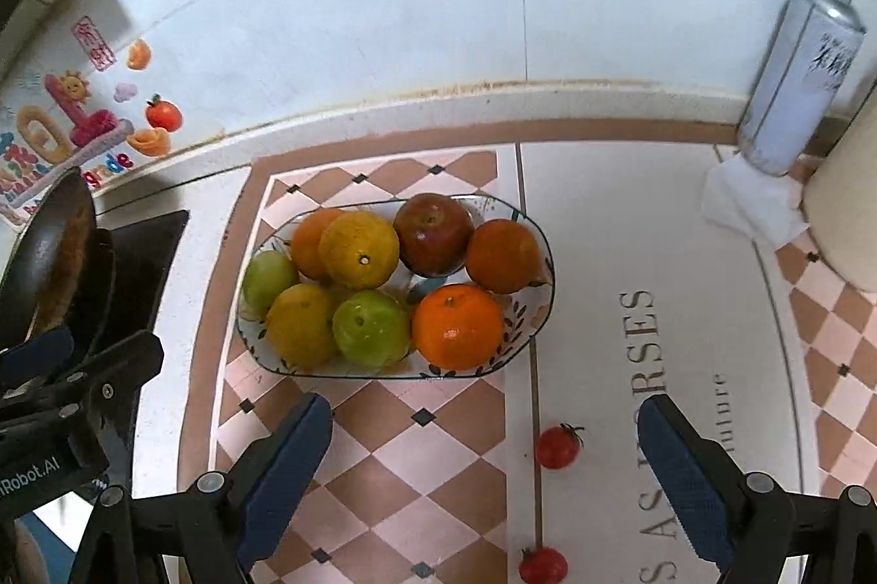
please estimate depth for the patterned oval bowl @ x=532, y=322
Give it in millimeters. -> 292 mm
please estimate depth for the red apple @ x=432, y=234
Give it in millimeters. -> 288 mm
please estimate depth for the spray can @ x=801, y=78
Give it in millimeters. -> 248 mm
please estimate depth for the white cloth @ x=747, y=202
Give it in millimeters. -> 330 mm
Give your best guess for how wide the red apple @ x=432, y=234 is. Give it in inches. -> 2 in
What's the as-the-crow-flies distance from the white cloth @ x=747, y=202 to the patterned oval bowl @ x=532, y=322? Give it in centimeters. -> 25 cm
